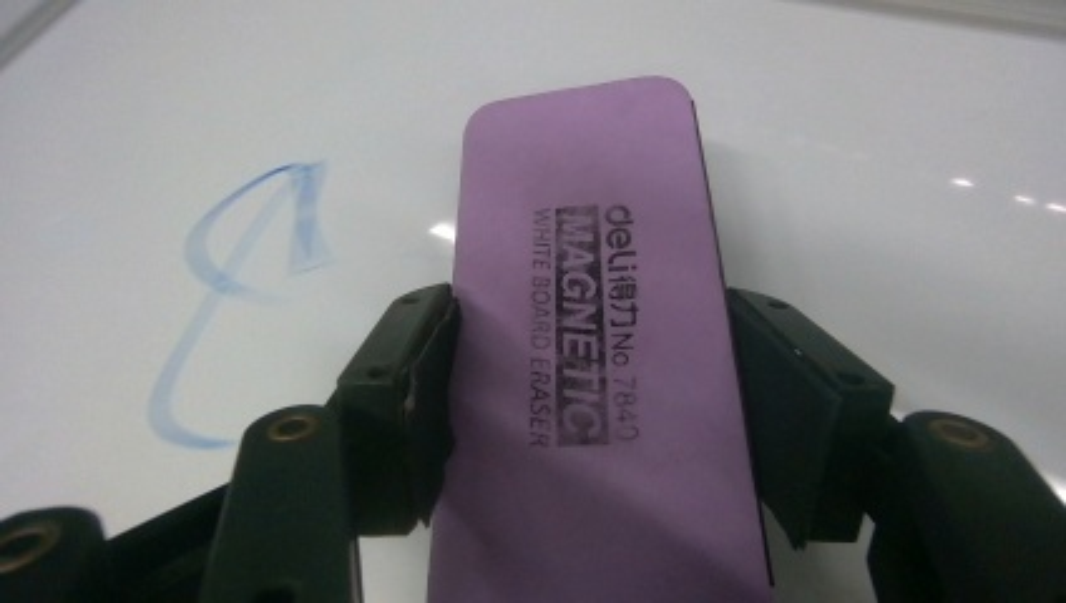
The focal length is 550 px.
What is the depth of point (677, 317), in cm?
8.4
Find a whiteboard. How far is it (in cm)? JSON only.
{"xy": [232, 131], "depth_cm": 18.3}
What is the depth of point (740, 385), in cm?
7.9
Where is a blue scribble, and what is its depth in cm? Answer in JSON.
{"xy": [307, 252], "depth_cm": 15.4}
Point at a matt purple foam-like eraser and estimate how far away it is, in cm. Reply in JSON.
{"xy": [597, 508], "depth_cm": 7.6}
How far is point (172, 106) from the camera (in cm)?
19.5
